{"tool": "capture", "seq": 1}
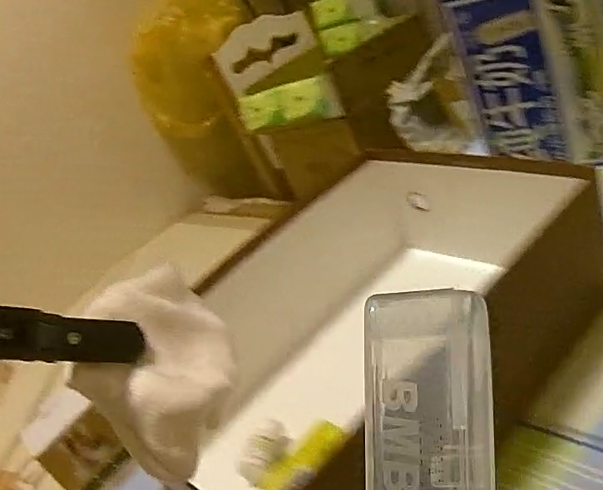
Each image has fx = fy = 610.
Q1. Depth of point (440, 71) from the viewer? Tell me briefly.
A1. Maybe 130.6cm.

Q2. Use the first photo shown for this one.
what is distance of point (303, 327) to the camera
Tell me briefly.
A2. Maybe 57.7cm.

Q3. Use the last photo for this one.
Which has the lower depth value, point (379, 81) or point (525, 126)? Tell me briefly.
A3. Pretty sure it's point (525, 126).

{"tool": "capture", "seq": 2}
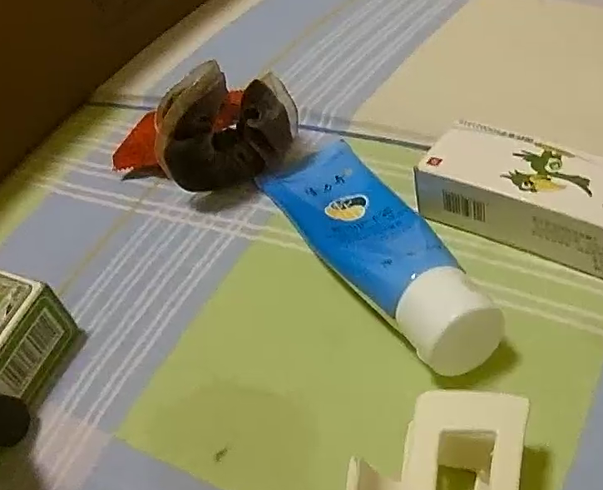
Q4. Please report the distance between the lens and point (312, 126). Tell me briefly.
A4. Maybe 30.8cm.

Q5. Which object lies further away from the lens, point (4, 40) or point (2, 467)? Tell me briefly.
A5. Point (4, 40) is farther.

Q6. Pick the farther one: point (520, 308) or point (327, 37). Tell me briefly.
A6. Point (327, 37) sits farther back.

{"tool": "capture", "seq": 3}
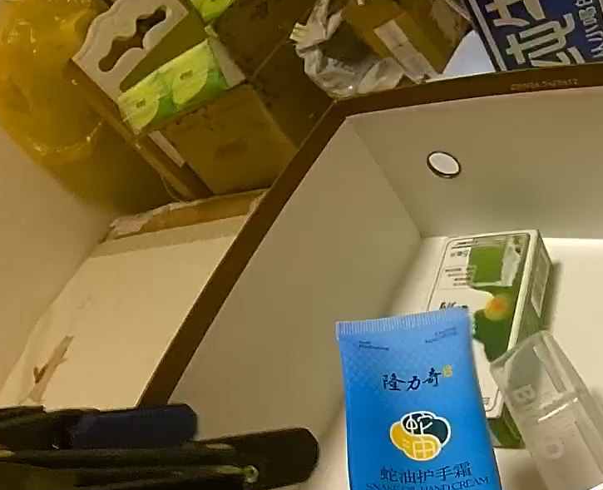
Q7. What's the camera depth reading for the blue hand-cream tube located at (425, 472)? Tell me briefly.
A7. About 14.0cm.

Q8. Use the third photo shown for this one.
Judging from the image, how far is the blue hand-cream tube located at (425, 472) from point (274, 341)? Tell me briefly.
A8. Around 17.6cm.

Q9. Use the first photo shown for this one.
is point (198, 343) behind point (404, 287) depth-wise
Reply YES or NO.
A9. NO

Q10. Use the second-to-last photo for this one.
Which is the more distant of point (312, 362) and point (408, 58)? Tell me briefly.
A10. Point (408, 58) lies farther out.

